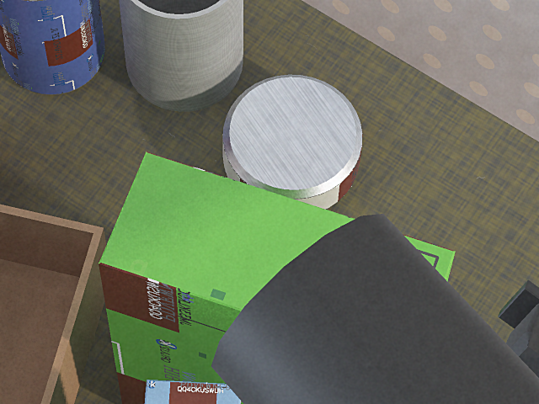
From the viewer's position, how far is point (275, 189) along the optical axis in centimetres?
112.1

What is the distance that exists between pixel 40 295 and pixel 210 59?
0.17m

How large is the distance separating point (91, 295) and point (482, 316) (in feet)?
0.78

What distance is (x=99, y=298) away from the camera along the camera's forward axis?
1105mm

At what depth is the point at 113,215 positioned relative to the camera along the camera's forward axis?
1.15m

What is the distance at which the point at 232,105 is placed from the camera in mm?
1148

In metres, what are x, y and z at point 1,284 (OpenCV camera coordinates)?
(-0.161, 0.050, 1.126)

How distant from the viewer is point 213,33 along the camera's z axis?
1104 millimetres

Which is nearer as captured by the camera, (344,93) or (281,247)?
(281,247)

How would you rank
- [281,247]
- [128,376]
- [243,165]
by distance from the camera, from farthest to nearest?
[243,165], [128,376], [281,247]

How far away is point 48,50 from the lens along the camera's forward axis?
1130 mm

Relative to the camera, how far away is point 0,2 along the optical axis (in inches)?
43.05

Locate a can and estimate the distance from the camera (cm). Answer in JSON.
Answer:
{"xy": [294, 140], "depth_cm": 113.5}

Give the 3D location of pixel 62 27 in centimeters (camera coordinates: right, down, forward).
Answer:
(-12.2, -10.4, 111.1)

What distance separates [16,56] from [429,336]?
62.3cm

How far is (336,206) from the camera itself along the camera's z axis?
45.47 inches

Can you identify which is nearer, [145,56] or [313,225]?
[313,225]

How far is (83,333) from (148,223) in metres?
0.18
